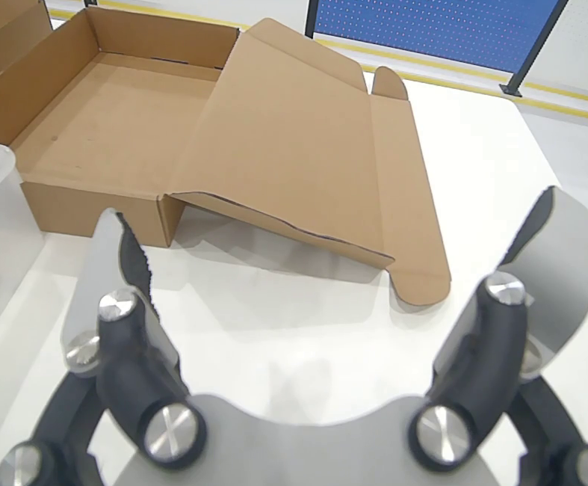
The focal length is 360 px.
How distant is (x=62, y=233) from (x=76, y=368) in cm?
28.8

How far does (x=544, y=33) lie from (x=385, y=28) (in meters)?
0.997

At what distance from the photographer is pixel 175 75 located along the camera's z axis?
47.9 centimetres

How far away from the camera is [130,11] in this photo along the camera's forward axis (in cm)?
44.6

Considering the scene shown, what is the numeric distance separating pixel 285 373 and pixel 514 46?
2657 millimetres

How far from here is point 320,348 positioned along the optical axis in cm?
29.3

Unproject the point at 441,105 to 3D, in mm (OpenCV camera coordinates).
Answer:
(231, -212, 522)

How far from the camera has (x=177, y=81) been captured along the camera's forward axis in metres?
0.472

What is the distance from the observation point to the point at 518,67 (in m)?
2.162

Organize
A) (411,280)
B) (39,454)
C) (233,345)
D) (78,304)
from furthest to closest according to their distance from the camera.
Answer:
1. (411,280)
2. (233,345)
3. (78,304)
4. (39,454)

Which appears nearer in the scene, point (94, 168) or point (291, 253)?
point (291, 253)

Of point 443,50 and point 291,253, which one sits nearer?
point 291,253

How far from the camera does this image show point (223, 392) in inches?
10.56

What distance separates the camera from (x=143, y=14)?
448 mm

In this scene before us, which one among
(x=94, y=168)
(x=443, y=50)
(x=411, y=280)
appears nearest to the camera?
(x=411, y=280)

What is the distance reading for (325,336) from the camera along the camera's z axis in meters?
0.299

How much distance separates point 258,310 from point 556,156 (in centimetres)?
217.2

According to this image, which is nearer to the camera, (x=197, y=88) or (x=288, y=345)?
(x=288, y=345)

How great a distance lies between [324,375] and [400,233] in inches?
6.33

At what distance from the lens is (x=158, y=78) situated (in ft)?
1.550

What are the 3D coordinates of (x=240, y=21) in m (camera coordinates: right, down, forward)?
(-0.354, -1.459, 2.202)

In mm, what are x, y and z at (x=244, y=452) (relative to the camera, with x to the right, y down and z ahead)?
(-8, 34, 62)

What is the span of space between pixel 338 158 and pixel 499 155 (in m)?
0.251
